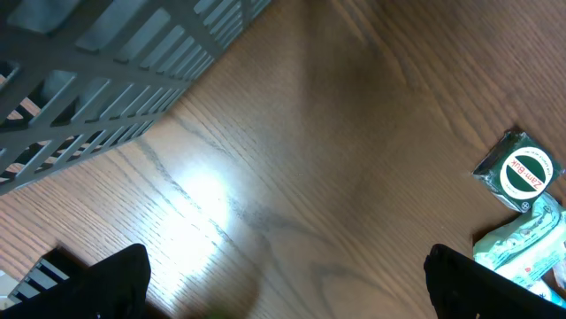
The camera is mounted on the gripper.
Which direction and how far sideways to align the fingertips with the pale green packet at 514,237? 24.6 cm right.
Please say whether the green Zam-Buk box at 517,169 lies to the right of the robot's hand. Yep.
